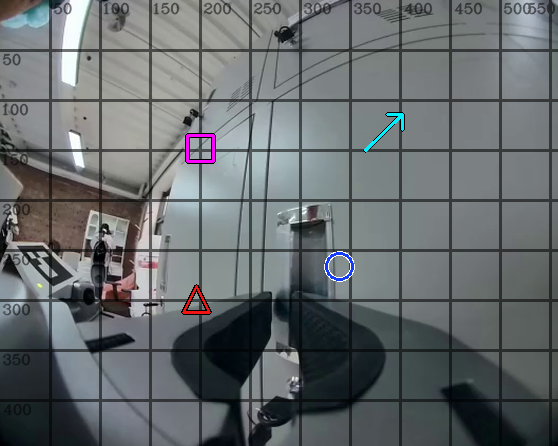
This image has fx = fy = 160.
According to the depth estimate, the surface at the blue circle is 101 millimetres from the camera.
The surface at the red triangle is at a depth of 174 millimetres.
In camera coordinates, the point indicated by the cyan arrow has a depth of 76 millimetres.
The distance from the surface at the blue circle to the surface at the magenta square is 314 millimetres.
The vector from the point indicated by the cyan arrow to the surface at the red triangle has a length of 267 millimetres.
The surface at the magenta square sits 275 millimetres from the camera.
